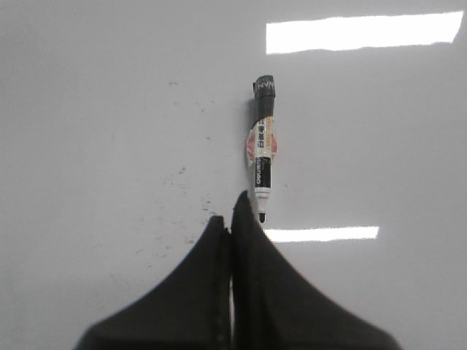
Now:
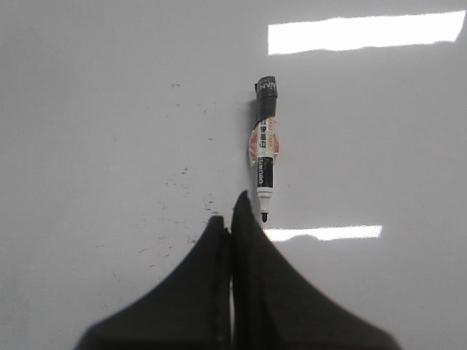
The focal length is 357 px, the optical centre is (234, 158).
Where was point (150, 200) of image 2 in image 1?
[147, 200]
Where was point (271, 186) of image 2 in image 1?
[268, 186]
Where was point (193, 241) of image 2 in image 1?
[191, 242]
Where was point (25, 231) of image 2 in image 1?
[21, 231]
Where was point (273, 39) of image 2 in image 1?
[271, 38]
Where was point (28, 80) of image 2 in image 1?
[23, 78]
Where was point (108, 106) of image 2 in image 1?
[105, 104]
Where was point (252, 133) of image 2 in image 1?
[249, 132]
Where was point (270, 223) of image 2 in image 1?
[268, 224]
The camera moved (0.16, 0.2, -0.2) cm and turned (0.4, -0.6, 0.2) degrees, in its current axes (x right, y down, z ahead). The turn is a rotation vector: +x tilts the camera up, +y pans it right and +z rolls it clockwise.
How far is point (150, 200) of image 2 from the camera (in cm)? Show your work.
Match in image 1: (147, 200)
Lens distortion: small
Without the rotation = (147, 200) rotated by (-0.4, 0.6, -0.2) degrees = (151, 203)
Parallax in y = 203 − 200 = 3 px, too small to triangulate
Estimated depth ≈ 34.1 cm
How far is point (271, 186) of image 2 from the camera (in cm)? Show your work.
Match in image 1: (268, 186)
Lens distortion: small
Without the rotation = (268, 186) rotated by (-0.4, 0.6, -0.2) degrees = (272, 188)
Parallax in y = 188 − 186 = 2 px, too small to triangulate
Estimated depth ≈ 32.2 cm
